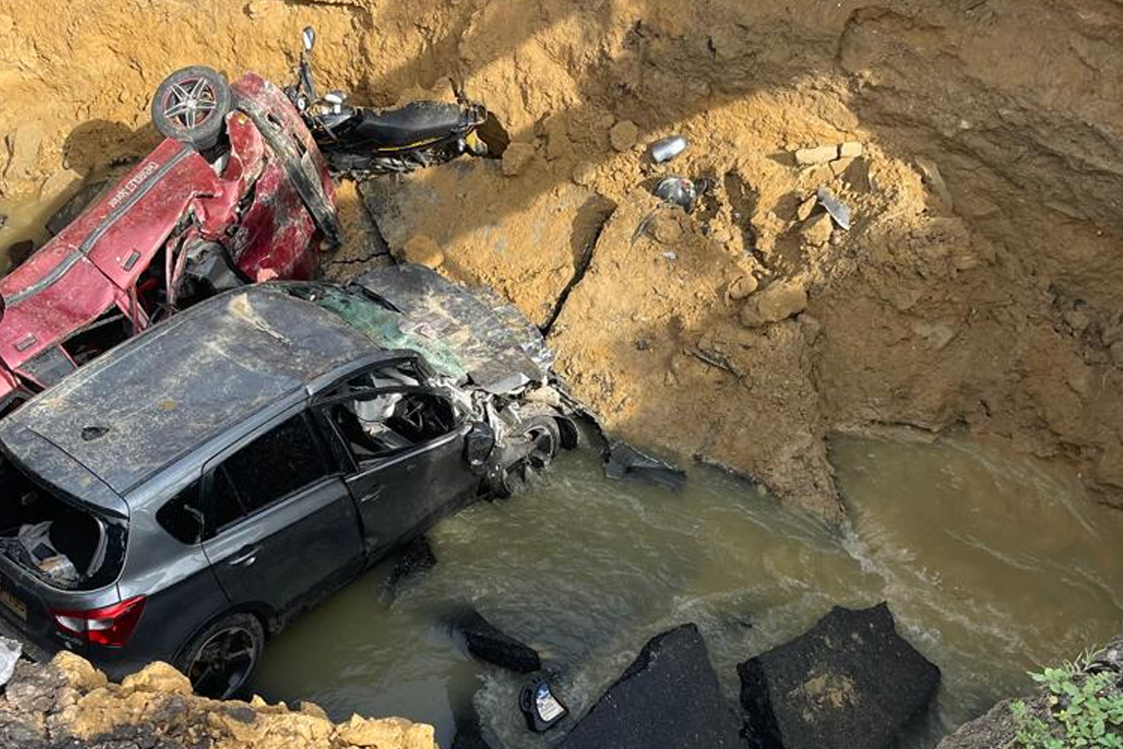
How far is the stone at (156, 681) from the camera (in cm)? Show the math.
Edges: (120, 681), (192, 687)
True size ≈ 31.5 cm
Apparent size = √((192 - 120)² + (687 - 681)²) = 72 px
Focal length ≈ 1130 px
Depth = focal length · true size / apparent size = 1130 · 31.5 / 72 = 494.4 cm
